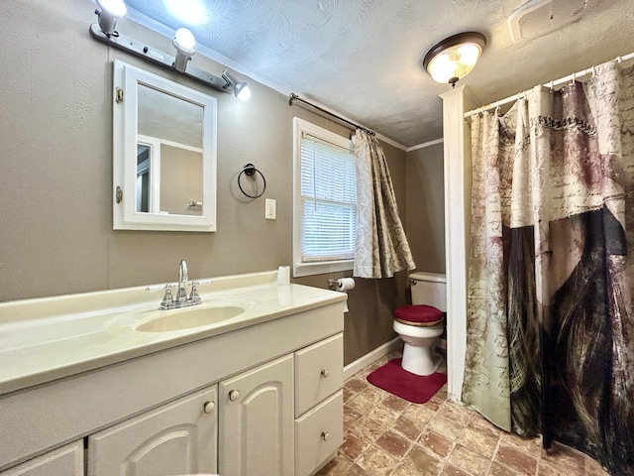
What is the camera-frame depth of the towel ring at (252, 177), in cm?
138.8
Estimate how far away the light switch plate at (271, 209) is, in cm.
150.1
